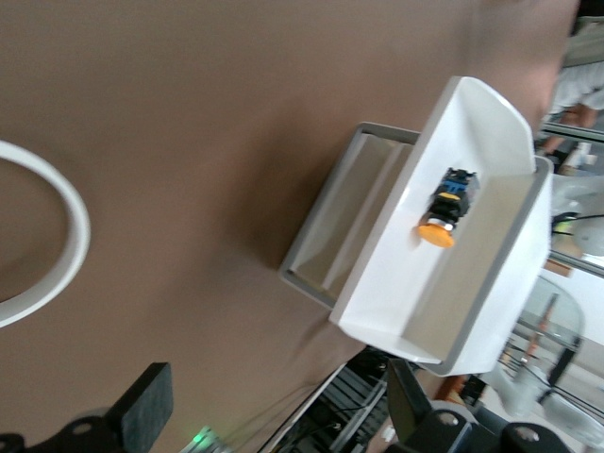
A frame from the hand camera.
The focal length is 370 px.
**Which one is farther, camera-wise: the spot at pixel 264,157 or the spot at pixel 372,83?**
spot at pixel 372,83

**For the spot at pixel 194,407 and the spot at pixel 140,304, whose distance to the camera is larger?**
spot at pixel 194,407

**What is the distance between the camera and the spot at pixel 152,120? Report lengths in centimetres. Digits only.**
35.9

**Pick the farther one: the spot at pixel 215,86 or the spot at pixel 268,434.**
spot at pixel 268,434

**What's the straight distance from the spot at pixel 194,407 over to the spot at pixel 264,157? Report lengths in centimetres. Digits only.**
40.0

**Taking depth into account, what's the distance between the spot at pixel 372,83 and the spot at pixel 152,120? Report lengths in centimetres. Digits only.**
37.5

